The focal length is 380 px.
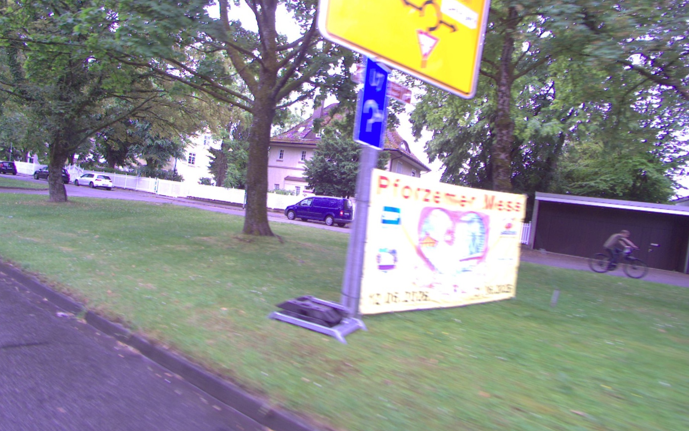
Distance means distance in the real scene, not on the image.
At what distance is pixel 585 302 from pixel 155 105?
19.5 meters

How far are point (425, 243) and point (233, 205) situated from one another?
3095 cm

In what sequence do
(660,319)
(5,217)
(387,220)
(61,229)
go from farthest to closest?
(5,217) → (61,229) → (660,319) → (387,220)

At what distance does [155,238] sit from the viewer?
969 cm

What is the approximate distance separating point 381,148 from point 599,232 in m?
23.6

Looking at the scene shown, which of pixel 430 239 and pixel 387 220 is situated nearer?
pixel 387 220

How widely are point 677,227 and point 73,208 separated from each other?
30270 mm

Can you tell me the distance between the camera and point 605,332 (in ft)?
17.0

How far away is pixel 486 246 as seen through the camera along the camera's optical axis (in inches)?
240

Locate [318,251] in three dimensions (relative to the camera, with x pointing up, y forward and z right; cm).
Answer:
(-93, 1009, -70)

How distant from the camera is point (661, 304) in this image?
7813 mm

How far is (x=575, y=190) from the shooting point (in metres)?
28.8

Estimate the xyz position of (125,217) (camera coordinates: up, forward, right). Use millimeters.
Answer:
(-61, 14287, -8271)

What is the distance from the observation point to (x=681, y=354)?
4.50 metres

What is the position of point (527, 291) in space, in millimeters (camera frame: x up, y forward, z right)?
(-1459, 7443, 3670)

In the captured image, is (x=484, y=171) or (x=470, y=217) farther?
(x=484, y=171)

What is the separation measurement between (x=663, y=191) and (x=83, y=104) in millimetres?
37347

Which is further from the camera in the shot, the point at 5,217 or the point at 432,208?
the point at 5,217

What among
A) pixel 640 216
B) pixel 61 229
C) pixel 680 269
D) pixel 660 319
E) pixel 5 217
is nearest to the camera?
pixel 660 319

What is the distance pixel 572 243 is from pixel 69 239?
82.6ft

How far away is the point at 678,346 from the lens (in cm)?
484

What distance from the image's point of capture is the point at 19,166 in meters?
53.8

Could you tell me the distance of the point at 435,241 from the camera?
540 centimetres
